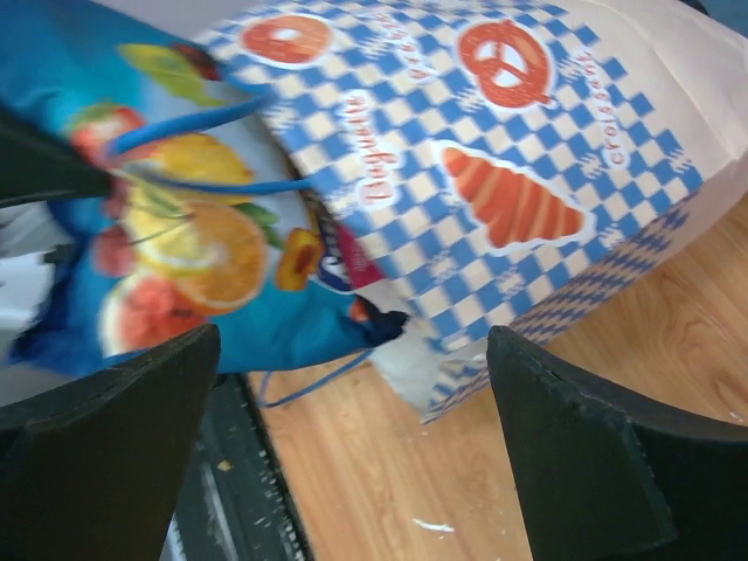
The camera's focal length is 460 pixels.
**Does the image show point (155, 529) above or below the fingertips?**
In the image, point (155, 529) is below the fingertips.

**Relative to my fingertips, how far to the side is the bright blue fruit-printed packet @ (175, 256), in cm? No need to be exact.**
My estimate is 6 cm left.

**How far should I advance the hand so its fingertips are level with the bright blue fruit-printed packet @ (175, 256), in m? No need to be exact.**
Close to 0.03 m.

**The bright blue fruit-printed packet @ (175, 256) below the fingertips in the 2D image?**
No.

